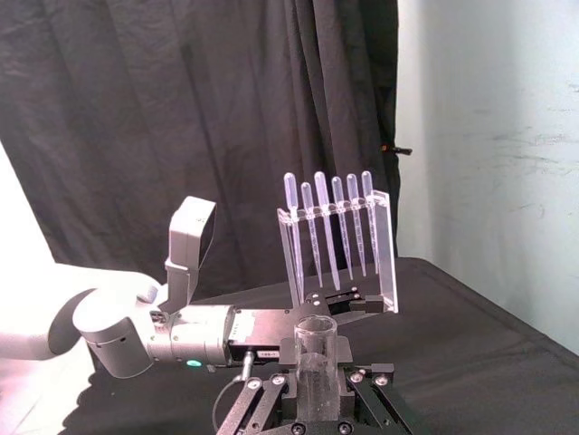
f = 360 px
Prompt: How far away does pixel x=146, y=25 sit from the point where this was shot (inches)? Leave out the unit.
Response: 40.8

Prompt: Identify whichever of pixel x=46, y=17 and pixel x=373, y=103 lies farther from the camera.
Response: pixel x=46, y=17

Prompt: Pixel x=434, y=324 and pixel x=122, y=243: how much farther off is the second one (inches)? Leave out the unit.
Response: 27.5

